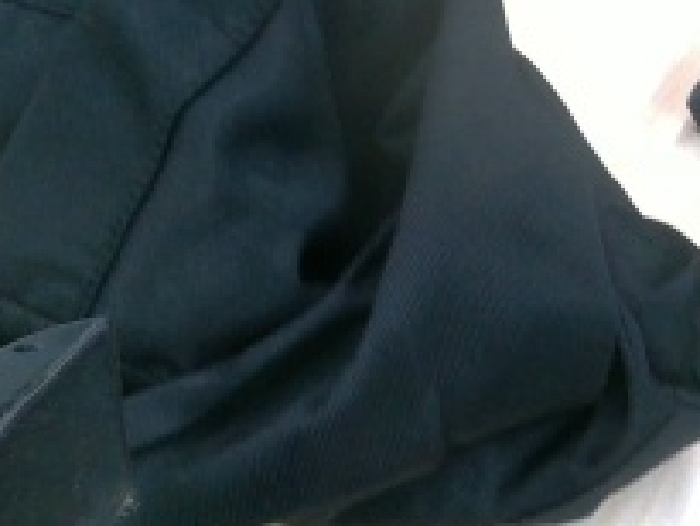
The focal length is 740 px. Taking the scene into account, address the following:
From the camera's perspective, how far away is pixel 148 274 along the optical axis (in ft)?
0.412

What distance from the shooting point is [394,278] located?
119mm

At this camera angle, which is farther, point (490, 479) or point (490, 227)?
point (490, 479)

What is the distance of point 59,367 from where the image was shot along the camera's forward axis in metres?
0.077

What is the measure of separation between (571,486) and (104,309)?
0.099 metres

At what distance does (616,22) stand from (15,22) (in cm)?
21.0

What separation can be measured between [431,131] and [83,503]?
0.264ft

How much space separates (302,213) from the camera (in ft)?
0.405

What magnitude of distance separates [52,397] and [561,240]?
0.090 m

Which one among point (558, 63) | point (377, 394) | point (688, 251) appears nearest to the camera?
point (377, 394)

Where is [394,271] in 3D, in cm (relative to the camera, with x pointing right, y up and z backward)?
(0.7, -0.1, -12.0)

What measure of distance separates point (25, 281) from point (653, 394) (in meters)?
0.121

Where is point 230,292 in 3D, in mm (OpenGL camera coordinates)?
(-19, -5, -122)

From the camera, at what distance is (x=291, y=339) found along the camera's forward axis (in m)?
0.121

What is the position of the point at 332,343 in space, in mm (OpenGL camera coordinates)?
(-3, -13, -123)

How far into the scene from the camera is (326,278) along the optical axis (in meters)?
0.125

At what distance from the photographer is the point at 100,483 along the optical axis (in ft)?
0.277

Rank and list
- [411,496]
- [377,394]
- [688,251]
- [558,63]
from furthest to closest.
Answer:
[558,63] > [688,251] > [411,496] > [377,394]

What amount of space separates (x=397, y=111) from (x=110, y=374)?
9.5cm

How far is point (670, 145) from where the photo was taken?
0.253 m

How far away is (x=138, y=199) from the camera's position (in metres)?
0.125

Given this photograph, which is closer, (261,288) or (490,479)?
(261,288)

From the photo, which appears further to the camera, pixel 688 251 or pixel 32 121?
pixel 688 251
